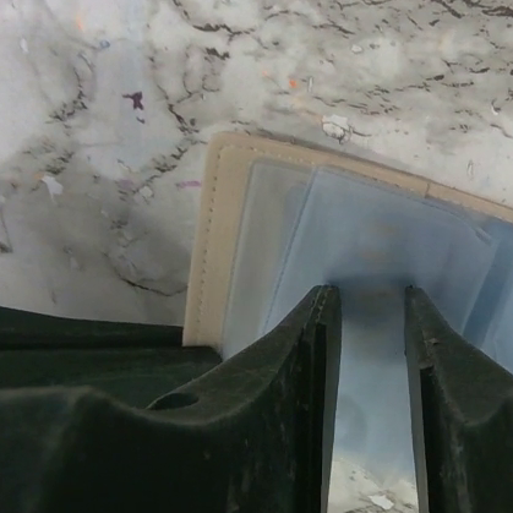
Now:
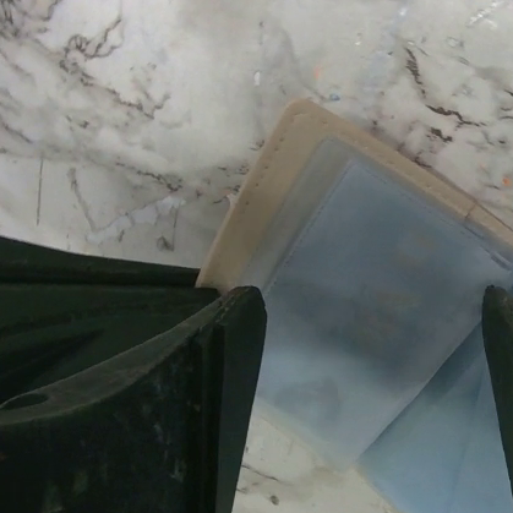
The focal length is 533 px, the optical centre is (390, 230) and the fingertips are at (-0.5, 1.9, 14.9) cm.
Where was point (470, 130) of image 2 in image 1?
[242, 40]
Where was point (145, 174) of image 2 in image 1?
out of view
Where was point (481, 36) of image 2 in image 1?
out of view
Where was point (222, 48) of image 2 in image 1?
out of view
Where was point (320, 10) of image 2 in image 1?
out of view
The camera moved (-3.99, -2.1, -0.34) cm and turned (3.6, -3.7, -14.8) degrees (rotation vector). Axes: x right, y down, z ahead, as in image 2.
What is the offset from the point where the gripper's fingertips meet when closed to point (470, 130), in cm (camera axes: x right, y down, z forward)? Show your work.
In image 1: (242, 40)
Lens distortion: small
Corrected for the turn = (242, 40) rotated by (-3.6, 3.7, 14.8) degrees = (328, 53)
Parallax in x = 328 - 470 = -142 px
Pixels from centre = 328 - 390 = -62 px
Depth = (focal length × move right - pixels from centre × move ahead) / parallax = (533 × (-3.99) - (-62) × (-0.34)) / (-142) = (-2126.67 - 21.08) / (-142) = -2147.75 / (-142) = 15.1 cm
Right of the camera = (x - centre x) × depth / focal length = (470 - 390) × 15.1 / 533 = 2.3 cm
Down from the camera = (y - centre y) × depth / focal length = (130 - 230) × 15.1 / 533 = -2.8 cm
From the fingertips = (right, down, depth) - fingertips = (2.3, -2.8, 15.1) - (-0.5, 1.9, 14.9) = (2.8, -4.7, 0.2) cm
Is that point where the fingertips would close? no
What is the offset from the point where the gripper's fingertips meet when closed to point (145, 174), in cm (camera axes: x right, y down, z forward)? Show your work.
In image 1: out of view, so can't triangulate
Estimated depth ≈ 19.6 cm
Right of the camera = (x - centre x) × depth / focal length = (145 - 390) × 19.6 / 533 = -9.0 cm
Down from the camera = (y - centre y) × depth / focal length = (174 - 230) × 19.6 / 533 = -2.1 cm
From the fingertips = (right, down, depth) - fingertips = (-9.0, -2.1, 19.6) - (-0.5, 1.9, 14.9) = (-8.5, -4.0, 4.7) cm
Is that point where the fingertips would close? no
